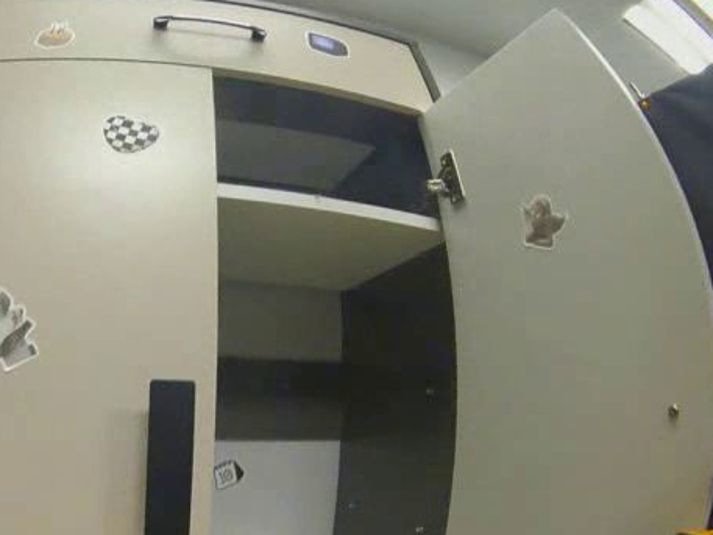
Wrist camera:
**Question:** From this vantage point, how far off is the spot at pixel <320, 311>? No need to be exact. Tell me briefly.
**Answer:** Around 680 mm.

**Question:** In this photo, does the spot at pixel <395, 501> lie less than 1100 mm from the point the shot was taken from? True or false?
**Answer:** True

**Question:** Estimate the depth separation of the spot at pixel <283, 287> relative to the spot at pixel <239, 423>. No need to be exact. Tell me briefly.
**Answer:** I'd say 91 mm.

